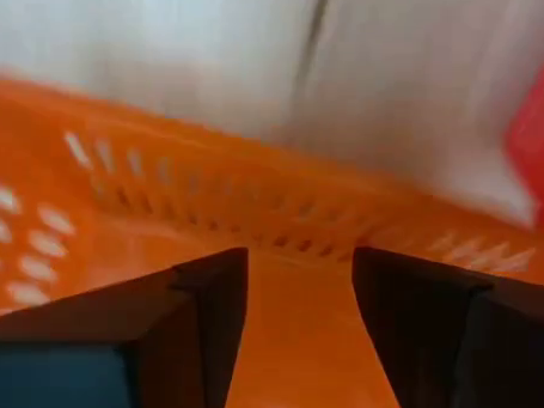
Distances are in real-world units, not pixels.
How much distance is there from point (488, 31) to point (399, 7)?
3.1 cm

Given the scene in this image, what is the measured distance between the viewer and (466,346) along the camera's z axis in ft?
0.21

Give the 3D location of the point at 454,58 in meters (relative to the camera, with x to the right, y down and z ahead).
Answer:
(0.060, -0.048, 0.127)

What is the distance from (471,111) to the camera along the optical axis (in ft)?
0.44

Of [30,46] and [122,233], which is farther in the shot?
[122,233]

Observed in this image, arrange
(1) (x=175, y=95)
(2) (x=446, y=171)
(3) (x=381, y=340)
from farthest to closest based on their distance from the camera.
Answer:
(2) (x=446, y=171)
(1) (x=175, y=95)
(3) (x=381, y=340)

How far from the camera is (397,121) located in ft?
0.44

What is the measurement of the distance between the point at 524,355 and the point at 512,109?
0.11 meters

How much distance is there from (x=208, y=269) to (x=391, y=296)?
0.04 meters

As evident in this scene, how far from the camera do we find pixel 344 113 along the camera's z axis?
0.428 feet

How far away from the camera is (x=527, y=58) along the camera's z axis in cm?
13.0

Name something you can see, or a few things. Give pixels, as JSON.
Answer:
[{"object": "orange basket", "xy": [118, 212]}]

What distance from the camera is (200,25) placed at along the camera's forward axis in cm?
11.1

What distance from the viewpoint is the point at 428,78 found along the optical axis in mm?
129

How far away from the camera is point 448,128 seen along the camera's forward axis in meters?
0.14

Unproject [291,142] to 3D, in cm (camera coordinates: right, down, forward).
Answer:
(0.6, -2.1, 13.3)

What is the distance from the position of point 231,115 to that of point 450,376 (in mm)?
94

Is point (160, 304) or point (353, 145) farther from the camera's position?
point (353, 145)
